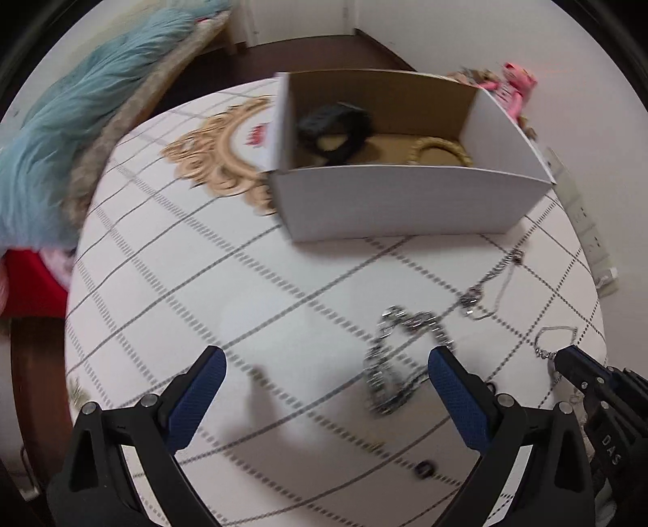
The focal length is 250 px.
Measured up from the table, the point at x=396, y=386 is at 0.0 centimeters.
